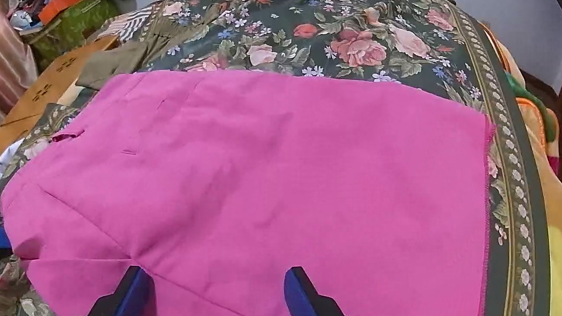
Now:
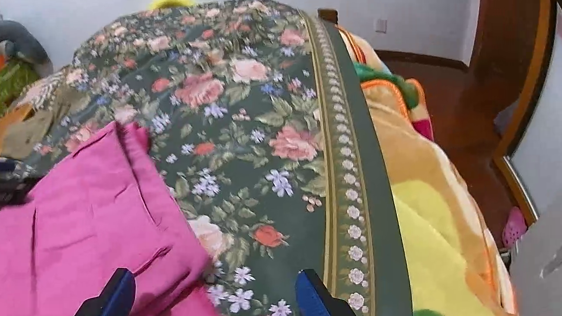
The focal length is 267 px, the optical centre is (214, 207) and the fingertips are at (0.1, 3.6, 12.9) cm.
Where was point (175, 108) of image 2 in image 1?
[330, 62]
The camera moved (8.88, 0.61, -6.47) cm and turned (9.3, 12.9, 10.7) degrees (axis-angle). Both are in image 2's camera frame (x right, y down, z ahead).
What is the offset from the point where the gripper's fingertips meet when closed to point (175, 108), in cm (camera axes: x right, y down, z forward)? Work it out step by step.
Same point in image 1: (330, 62)
Lens distortion: too large to triangulate
Estimated depth ≈ 32.8 cm
Right of the camera ≈ -5.1 cm
Down from the camera ≈ -12.8 cm
Offset = (right, down, depth) - fingertips = (-5.1, -12.8, 32.8) - (0.1, 3.6, 12.9) = (-5.2, -16.4, 19.9) cm
Is that point where the fingertips would close? no
